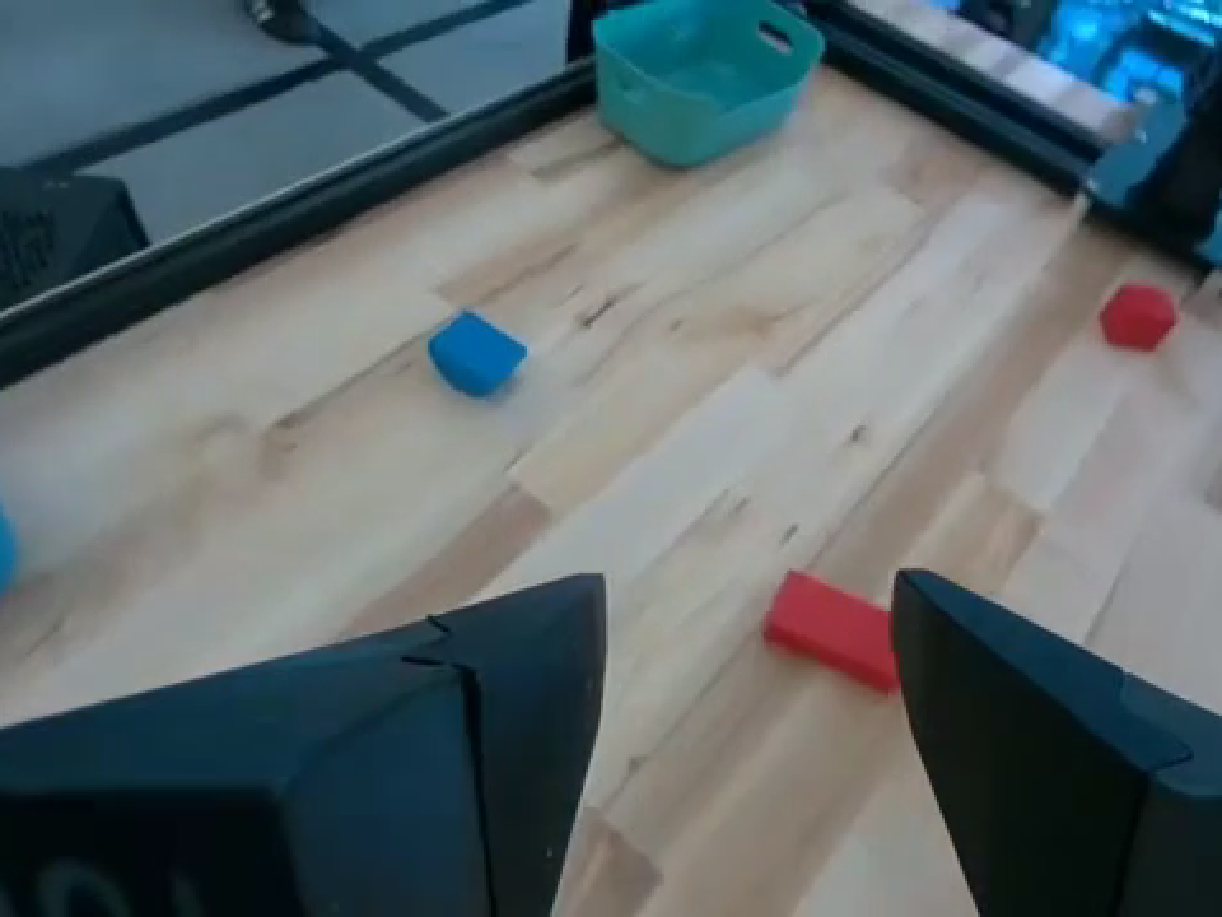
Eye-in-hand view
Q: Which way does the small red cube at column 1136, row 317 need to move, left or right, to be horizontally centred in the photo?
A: left
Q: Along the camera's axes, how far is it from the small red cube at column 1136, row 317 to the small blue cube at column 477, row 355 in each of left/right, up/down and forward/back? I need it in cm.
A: 39 to the left / 4 down / 11 back
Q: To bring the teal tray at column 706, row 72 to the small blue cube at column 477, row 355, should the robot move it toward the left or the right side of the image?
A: left
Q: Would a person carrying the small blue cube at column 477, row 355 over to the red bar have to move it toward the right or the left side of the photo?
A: right
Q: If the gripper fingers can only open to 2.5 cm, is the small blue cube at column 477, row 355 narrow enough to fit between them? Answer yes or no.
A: no
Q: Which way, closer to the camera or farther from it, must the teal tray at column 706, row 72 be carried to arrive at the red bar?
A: closer
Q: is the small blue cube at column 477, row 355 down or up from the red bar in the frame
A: up
